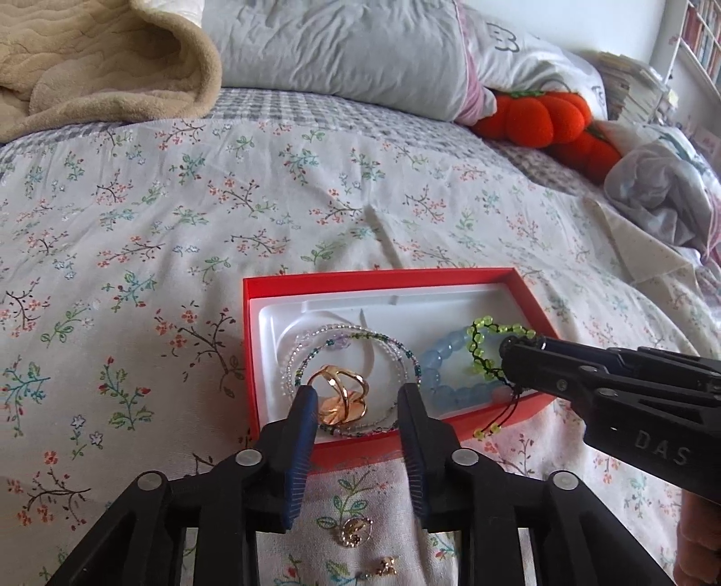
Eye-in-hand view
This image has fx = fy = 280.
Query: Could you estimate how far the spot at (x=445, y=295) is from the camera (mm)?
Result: about 205 mm
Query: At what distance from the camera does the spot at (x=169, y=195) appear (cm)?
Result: about 31.4 cm
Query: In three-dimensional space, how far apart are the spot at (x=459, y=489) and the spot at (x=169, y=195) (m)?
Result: about 0.384 m
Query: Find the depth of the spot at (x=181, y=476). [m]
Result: about 0.132 m
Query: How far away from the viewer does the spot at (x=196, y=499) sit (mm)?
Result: about 55 mm
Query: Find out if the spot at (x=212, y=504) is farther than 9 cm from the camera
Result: no
